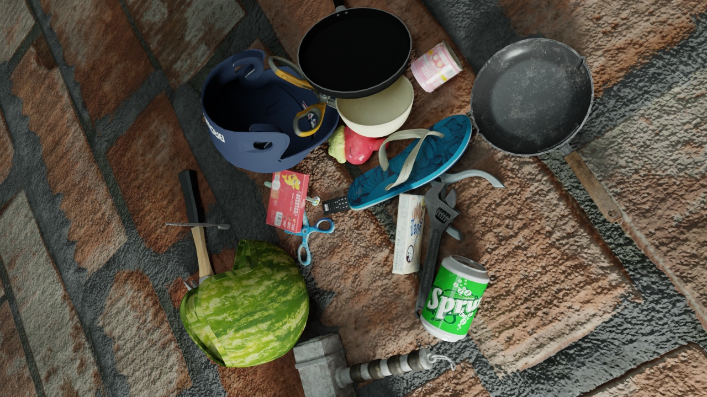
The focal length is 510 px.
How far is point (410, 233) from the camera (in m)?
0.949
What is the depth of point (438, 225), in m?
0.944
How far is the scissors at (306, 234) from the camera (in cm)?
111.9
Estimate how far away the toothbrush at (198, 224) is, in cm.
116.9
